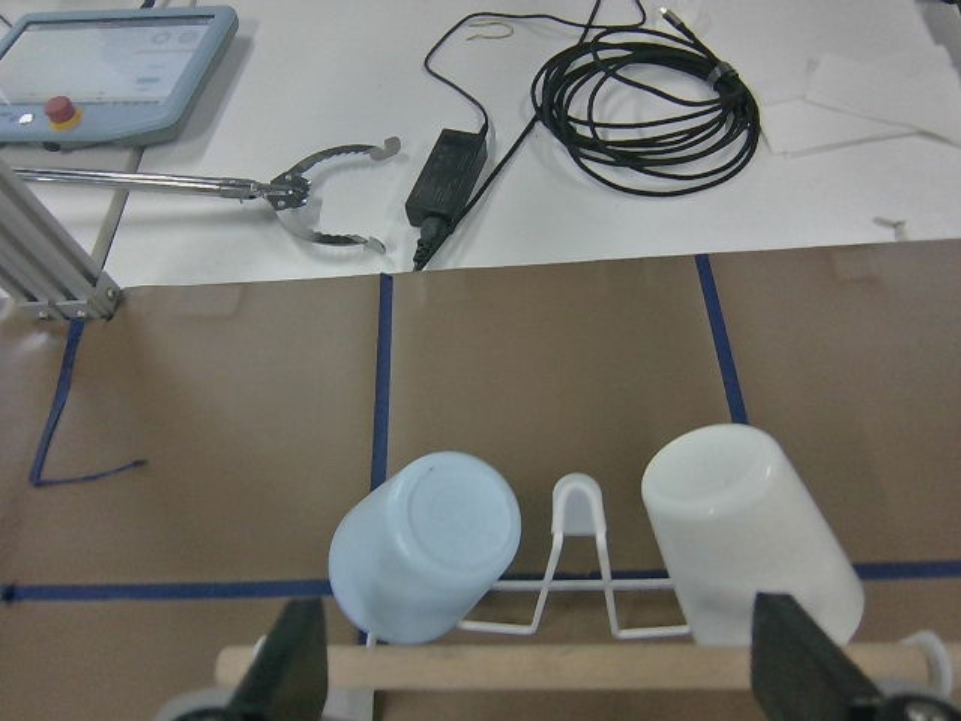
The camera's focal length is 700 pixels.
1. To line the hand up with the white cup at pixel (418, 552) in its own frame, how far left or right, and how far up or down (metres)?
0.040 metres left; 0.039 metres down.
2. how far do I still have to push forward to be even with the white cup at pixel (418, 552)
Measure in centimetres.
13.3 centimetres.
